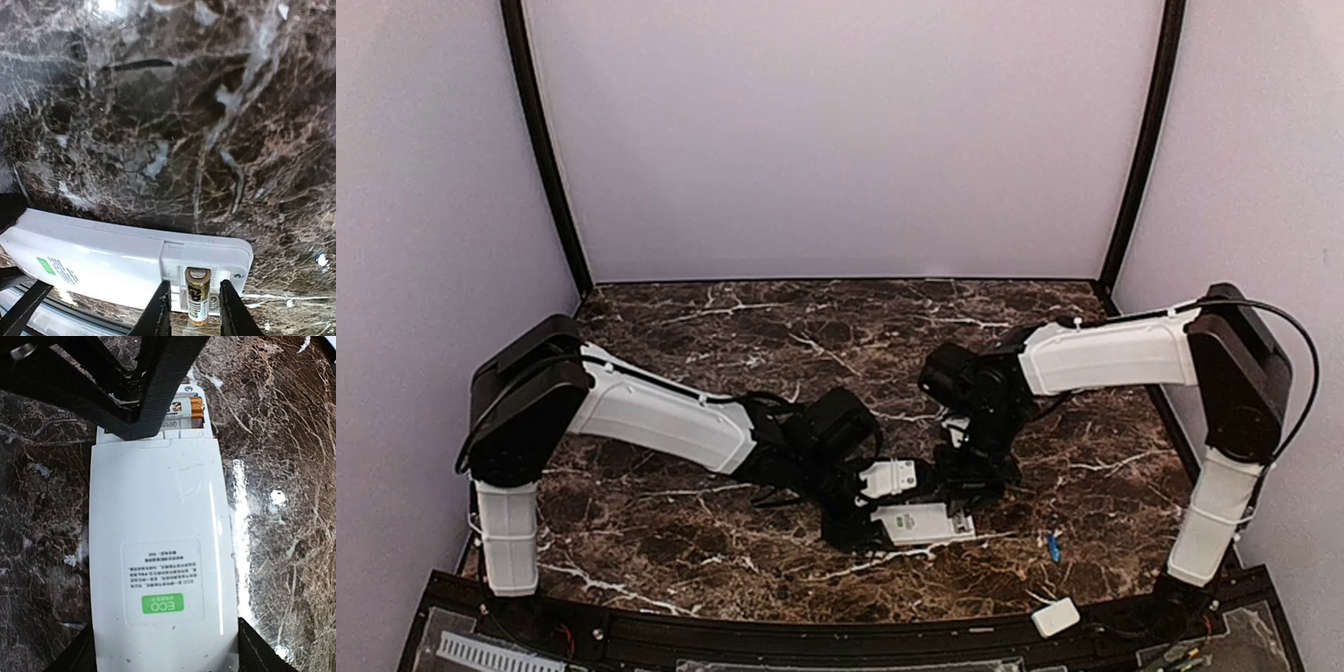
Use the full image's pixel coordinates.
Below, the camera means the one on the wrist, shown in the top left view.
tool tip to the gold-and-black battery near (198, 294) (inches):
0.1
